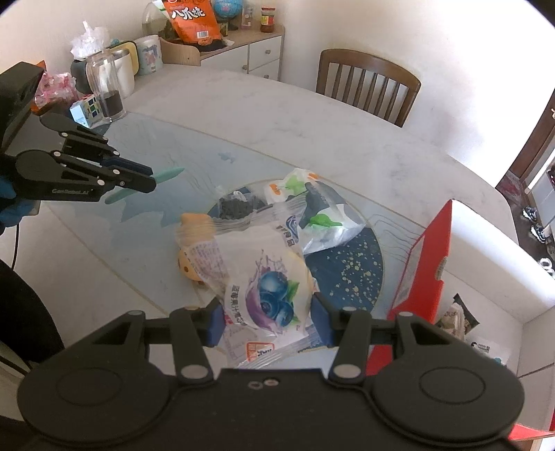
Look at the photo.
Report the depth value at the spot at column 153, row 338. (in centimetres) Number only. 8.1
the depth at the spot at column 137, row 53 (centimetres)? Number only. 57.4
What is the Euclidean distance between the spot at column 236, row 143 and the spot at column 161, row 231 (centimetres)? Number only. 21.3
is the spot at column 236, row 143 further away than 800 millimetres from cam Nope.
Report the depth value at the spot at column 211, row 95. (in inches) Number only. 21.3
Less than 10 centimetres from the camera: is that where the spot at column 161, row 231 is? Nope.
